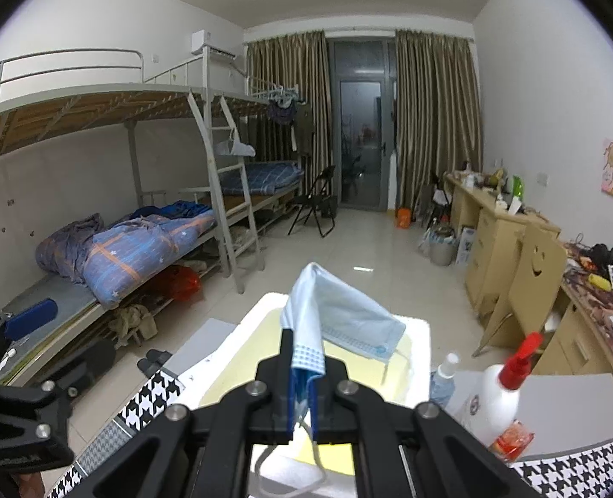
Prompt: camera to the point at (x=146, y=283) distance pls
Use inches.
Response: ~63.3 in

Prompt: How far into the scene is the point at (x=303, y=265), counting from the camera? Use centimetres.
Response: ~229.4 cm

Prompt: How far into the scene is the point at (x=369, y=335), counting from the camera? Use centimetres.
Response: ~16.8 cm

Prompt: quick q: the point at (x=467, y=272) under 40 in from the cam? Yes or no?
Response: No

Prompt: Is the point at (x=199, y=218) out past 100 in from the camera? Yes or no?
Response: No

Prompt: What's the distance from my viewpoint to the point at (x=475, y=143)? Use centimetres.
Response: ~274.8 cm

